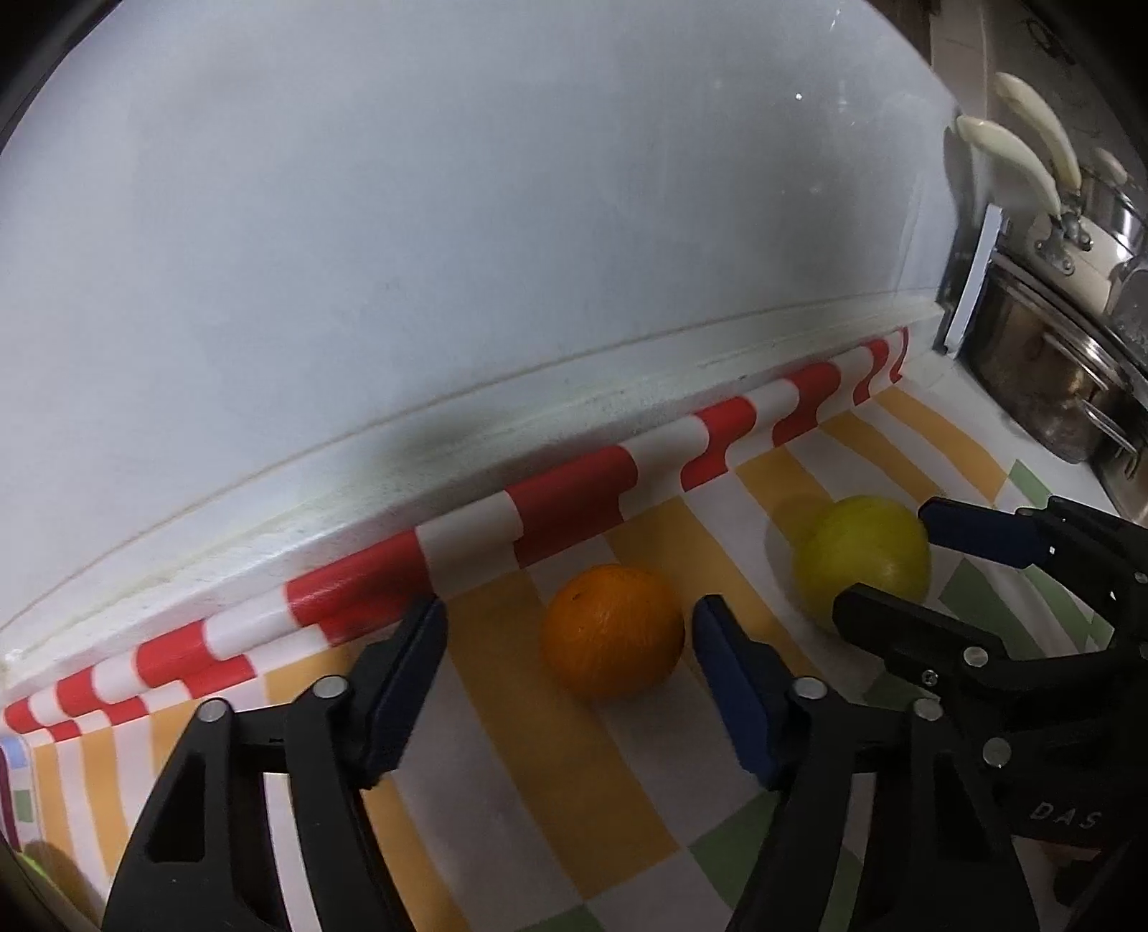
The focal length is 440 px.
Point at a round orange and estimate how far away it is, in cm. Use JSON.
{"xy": [611, 626], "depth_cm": 10.6}
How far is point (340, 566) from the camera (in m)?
0.113
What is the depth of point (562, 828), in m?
0.096
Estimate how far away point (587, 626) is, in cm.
10.8
